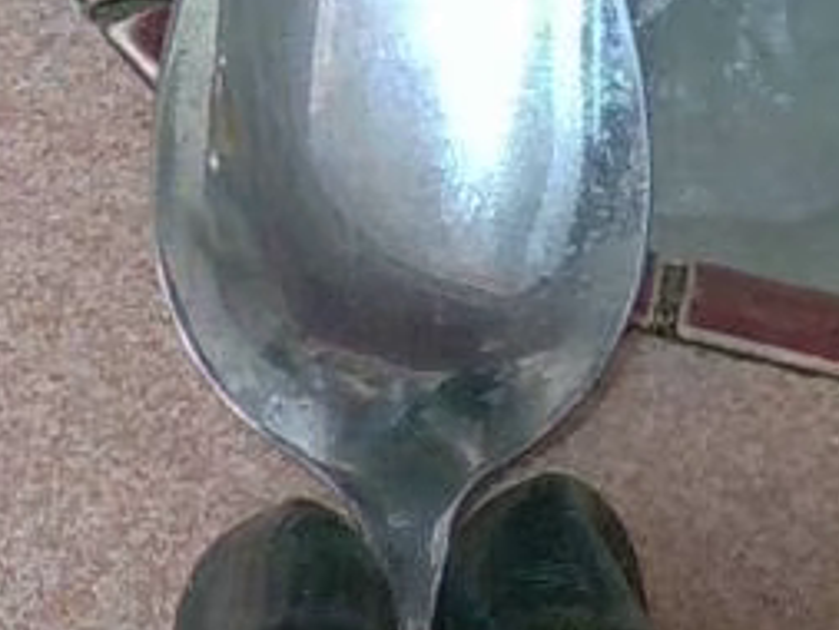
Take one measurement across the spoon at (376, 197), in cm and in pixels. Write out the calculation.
Actual size ≈ 4.1 cm
Opposite edges: (157, 197), (645, 197)
Apparent size = 645 − 157 = 488 px
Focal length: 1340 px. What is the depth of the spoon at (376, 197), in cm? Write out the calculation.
Depth = focal length × actual size / apparent size = 1340 × 4.1 / 488 = 11.3 cm
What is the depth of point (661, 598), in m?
0.10
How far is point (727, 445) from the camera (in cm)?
10.6
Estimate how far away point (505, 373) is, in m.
0.11
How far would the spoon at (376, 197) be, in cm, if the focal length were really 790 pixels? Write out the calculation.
Depth = focal length × actual size / apparent size = 790 × 4.1 / 488 = 6.6 cm
